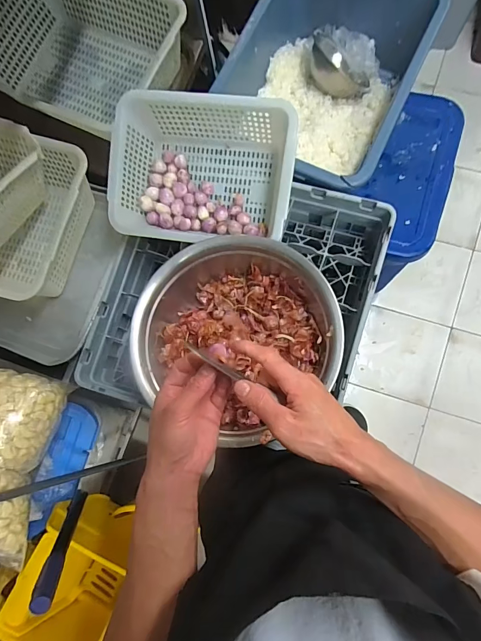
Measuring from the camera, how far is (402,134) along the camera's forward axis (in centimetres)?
99.4

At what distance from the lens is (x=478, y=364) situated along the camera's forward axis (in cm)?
125.4

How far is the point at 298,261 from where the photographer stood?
0.602 m

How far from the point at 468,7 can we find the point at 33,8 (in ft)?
4.618

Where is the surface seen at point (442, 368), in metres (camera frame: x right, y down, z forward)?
(0.732, 0.180, 1.263)

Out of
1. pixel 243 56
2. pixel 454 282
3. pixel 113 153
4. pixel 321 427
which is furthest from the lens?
pixel 454 282

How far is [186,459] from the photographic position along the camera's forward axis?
35.2 centimetres

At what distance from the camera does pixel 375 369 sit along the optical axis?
130.2 centimetres

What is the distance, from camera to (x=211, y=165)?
741 millimetres

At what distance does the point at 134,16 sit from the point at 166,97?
0.303 metres

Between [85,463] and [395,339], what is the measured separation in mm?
1095

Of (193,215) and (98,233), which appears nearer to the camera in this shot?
(193,215)

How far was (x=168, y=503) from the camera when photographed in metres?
0.341

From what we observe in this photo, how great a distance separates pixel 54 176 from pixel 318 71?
0.655m

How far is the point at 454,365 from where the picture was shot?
1.264 meters

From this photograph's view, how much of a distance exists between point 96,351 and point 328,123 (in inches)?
29.57

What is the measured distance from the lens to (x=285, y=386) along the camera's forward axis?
1.095 ft

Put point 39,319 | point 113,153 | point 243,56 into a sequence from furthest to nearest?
point 243,56 > point 39,319 > point 113,153

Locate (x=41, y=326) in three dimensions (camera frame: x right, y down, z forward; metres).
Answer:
(-0.410, 0.019, 0.777)

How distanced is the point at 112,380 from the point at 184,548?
0.520m

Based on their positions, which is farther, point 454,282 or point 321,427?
point 454,282

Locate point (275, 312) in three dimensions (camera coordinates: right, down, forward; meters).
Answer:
(0.065, -0.010, 0.663)

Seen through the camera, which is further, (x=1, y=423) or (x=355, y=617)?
(x=1, y=423)
